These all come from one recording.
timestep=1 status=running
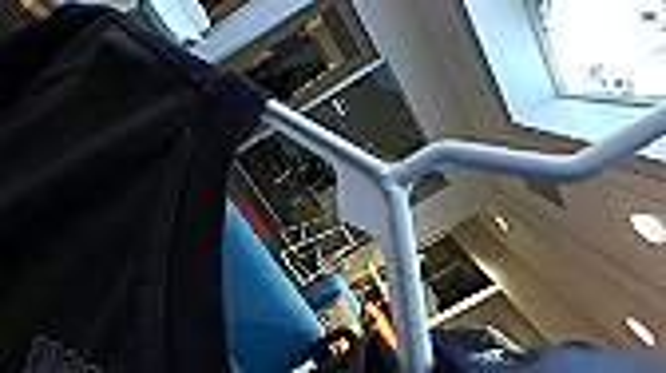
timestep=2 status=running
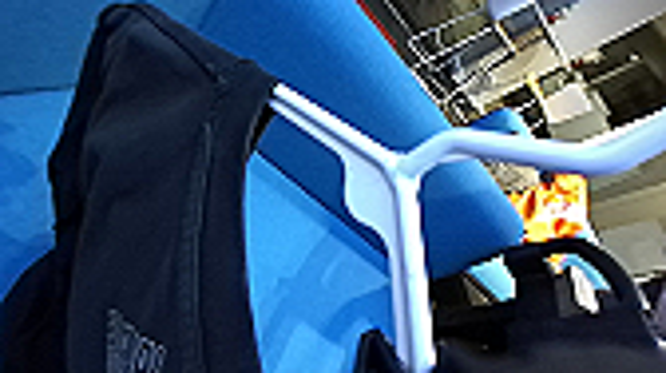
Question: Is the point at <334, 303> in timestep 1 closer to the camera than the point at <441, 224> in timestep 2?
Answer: No

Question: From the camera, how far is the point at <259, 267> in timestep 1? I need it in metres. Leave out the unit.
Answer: 1.37

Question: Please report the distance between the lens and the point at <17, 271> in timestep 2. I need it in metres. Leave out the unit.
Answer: 0.41

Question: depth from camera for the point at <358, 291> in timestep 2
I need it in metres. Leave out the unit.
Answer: 0.83

